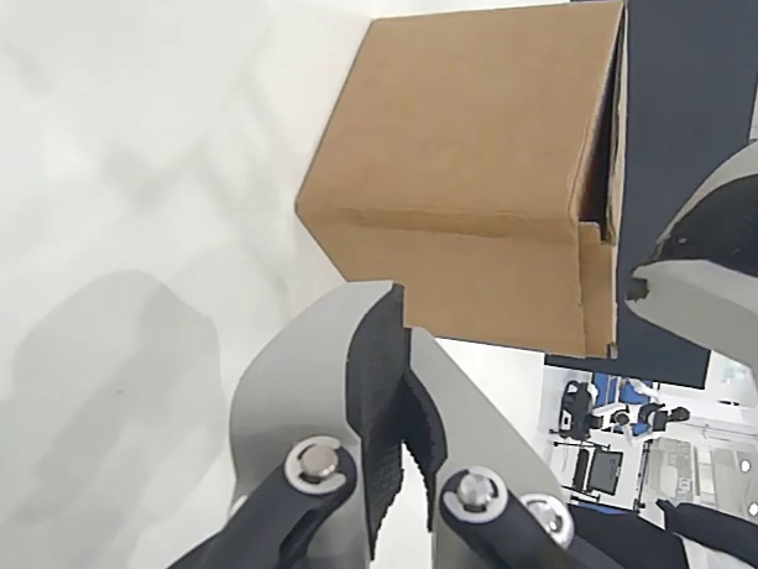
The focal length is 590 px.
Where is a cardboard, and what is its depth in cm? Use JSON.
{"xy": [469, 168], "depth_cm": 16.0}
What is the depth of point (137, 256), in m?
0.124
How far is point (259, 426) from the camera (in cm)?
9.7
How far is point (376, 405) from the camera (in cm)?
10.8
